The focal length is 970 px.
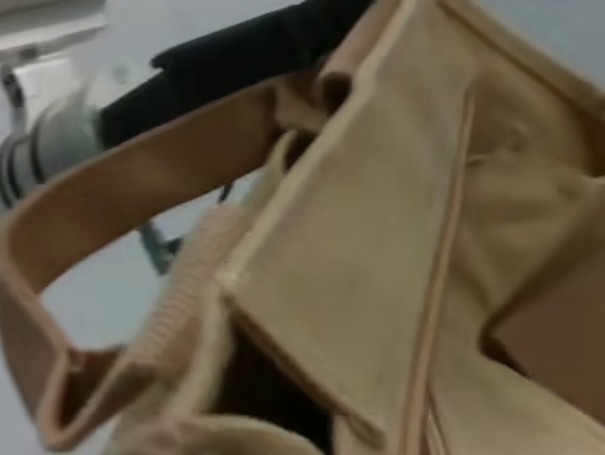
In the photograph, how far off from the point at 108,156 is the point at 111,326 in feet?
2.160

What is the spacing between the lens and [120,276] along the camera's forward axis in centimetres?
93.3

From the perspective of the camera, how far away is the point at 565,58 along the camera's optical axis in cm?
77.9

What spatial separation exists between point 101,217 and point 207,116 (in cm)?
4.3

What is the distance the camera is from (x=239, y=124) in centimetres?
30.1

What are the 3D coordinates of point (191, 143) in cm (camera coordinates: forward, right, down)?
(29.9, -3.3, -2.5)

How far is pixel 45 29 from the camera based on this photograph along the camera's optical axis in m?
0.428

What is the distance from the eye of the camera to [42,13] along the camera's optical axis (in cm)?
42.4

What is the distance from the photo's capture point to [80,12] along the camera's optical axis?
0.438 metres

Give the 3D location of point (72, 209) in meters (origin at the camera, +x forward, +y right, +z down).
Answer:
(0.287, -0.065, -0.005)

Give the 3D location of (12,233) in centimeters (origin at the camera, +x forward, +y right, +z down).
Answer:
(27.1, -7.8, 0.2)

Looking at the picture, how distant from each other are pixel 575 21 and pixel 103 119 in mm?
515

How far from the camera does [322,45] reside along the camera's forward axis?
294 mm

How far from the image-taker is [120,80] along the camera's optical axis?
37.9cm

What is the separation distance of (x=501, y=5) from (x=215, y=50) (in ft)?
1.925

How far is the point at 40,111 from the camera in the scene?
0.419 m
